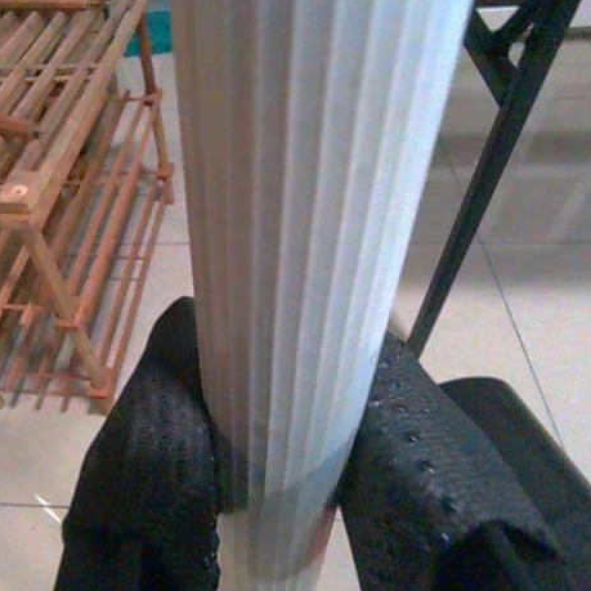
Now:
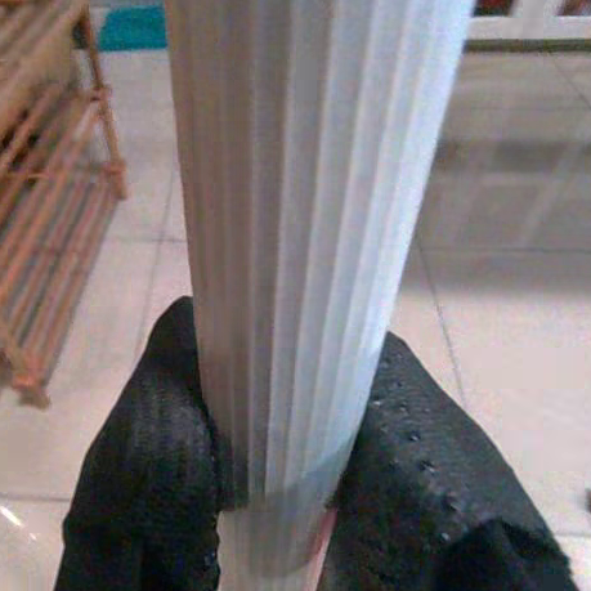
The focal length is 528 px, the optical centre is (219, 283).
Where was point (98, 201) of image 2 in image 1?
[153, 207]
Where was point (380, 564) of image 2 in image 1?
on the gripper
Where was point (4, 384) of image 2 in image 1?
[72, 394]
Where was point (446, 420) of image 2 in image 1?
on the gripper
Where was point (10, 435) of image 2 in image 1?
[84, 446]
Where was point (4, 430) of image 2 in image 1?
[76, 441]
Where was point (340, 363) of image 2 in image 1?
on the gripper
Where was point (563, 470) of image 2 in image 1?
out of view
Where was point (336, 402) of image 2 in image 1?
on the gripper
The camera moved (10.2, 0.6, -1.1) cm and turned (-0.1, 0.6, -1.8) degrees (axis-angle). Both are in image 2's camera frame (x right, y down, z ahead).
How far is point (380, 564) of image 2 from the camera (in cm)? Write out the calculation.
Match in image 1: it moves with the camera, so can't triangulate
Depth by eye: about 5.9 cm
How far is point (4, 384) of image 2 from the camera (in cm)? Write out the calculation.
Match in image 1: (72, 394)
Lens distortion: small
With the camera's turn undone = (72, 394) rotated by (0.1, -0.6, 1.8) degrees = (63, 389)
Shift in x = 63 - 4 = 59 px
Pixels from centre = 63 - 219 = -156 px
Depth = (focal length * move right - pixels from centre * move ahead) / shift = (528 * 10.2 - (-156) * (-1.1)) / 59 = (5385.6 - 171.6) / 59 = 5214 / 59 = 88.4 cm
